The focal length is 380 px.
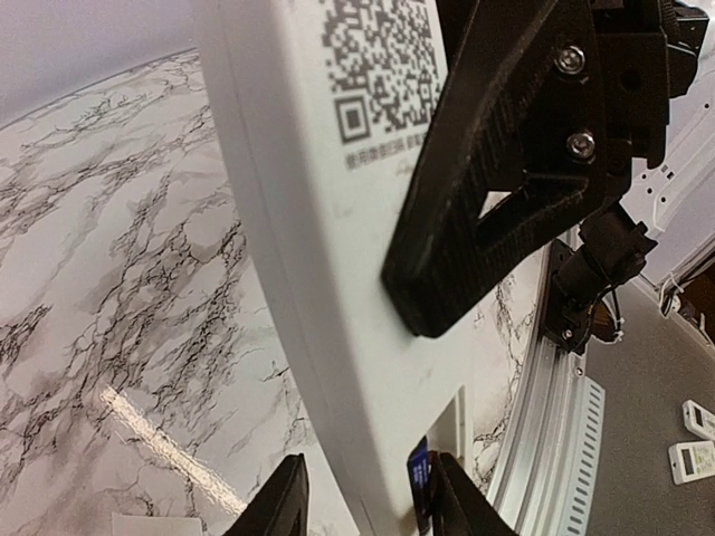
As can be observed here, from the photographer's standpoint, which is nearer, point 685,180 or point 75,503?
point 75,503

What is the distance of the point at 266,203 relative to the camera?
0.046 meters

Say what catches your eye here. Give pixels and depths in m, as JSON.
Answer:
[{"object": "dark battery", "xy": [418, 489], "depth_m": 0.075}]

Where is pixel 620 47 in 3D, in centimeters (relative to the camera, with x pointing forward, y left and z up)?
(6.7, -6.4, 5.7)

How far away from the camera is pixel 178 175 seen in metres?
0.369

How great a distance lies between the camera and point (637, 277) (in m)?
0.565

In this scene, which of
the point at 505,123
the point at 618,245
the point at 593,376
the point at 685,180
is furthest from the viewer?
the point at 593,376

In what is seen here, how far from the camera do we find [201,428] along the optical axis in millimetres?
233

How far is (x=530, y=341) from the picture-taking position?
0.387 metres

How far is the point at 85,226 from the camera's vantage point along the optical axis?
0.959 ft

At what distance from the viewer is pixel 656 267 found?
563 mm

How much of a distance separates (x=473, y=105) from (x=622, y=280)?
1.332 ft

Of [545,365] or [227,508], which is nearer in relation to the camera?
[227,508]

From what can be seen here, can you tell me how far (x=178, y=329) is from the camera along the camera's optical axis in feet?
0.889

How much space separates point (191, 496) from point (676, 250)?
0.776m

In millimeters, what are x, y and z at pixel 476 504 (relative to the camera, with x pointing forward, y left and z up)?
(65, -23, -47)

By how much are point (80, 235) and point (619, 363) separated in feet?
2.097

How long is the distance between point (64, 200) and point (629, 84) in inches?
17.39
